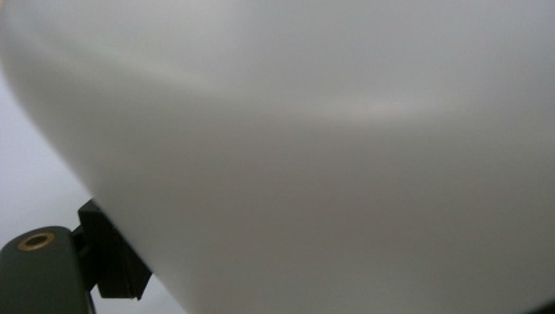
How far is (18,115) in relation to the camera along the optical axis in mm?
202

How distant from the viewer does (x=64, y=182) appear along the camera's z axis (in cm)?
18.0

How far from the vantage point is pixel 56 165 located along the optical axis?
0.607ft

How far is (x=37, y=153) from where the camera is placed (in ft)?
0.612

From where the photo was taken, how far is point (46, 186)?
0.174 m
